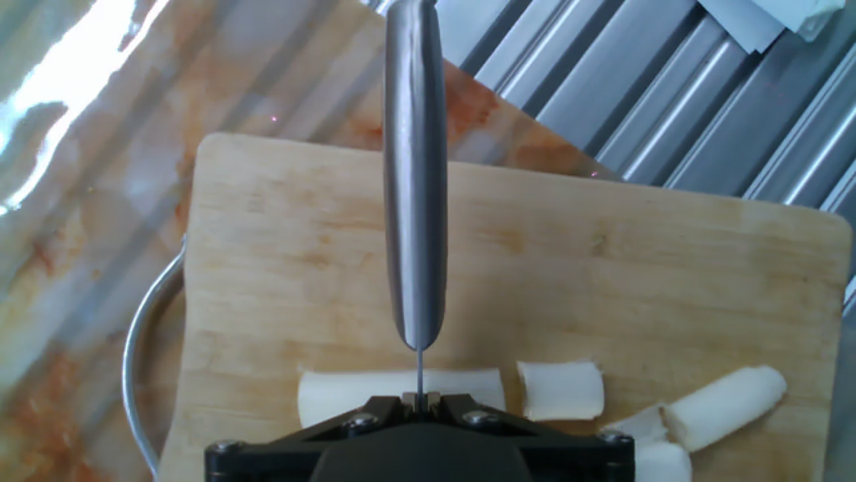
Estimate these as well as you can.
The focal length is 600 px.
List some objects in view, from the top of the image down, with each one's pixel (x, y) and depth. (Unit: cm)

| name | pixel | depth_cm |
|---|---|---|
| wooden cutting board | [672, 293] | 30.7 |
| white vegetable piece | [574, 390] | 28.9 |
| white vegetable piece | [323, 396] | 28.3 |
| white vegetable piece | [720, 409] | 29.1 |
| white vegetable piece | [646, 427] | 29.7 |

